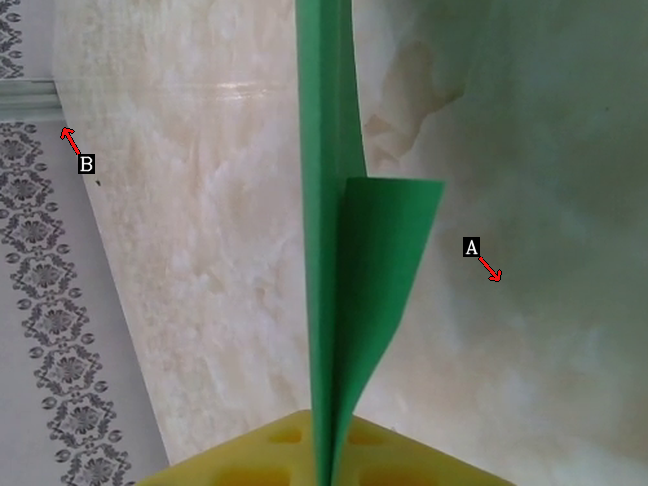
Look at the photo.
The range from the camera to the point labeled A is 15.4 cm.
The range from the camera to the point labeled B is 61.4 cm.
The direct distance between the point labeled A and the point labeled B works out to 60.8 cm.
